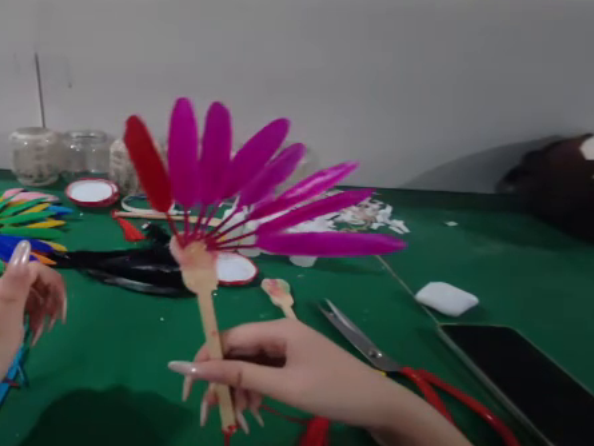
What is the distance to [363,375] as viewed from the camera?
26.6 centimetres

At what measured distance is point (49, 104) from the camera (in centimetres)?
58.1

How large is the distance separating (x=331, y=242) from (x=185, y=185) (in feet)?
0.320

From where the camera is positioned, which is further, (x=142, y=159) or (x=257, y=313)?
(x=257, y=313)

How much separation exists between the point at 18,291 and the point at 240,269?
1.061 ft

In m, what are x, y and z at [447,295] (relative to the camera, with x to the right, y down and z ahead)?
(0.145, 0.100, 0.553)

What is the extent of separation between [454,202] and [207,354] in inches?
27.85

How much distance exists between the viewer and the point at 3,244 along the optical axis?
1.387ft

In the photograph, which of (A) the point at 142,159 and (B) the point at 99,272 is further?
(B) the point at 99,272

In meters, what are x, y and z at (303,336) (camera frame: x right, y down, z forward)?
(0.001, 0.087, 0.272)

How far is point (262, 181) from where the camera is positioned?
0.910ft

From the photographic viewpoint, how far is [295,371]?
0.853 feet

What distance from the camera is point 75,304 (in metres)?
0.383

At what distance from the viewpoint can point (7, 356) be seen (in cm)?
19.6

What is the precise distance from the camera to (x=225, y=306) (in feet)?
1.460

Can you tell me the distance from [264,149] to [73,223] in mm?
376

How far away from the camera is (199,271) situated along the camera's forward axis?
0.857 ft

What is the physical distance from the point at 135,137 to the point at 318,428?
0.310 metres

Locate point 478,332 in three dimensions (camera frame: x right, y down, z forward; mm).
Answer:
(157, 137, 515)

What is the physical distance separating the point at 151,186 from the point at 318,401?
0.586 feet
